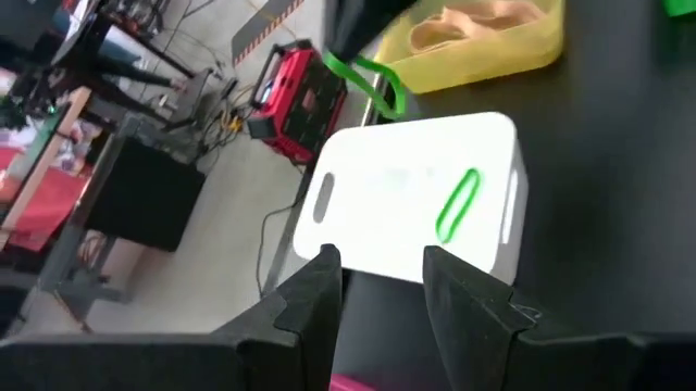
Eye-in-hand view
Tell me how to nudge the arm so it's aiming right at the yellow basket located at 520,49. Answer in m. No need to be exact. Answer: 0.15 m right and 0.08 m up.
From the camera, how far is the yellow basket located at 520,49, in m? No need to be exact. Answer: 0.33 m.
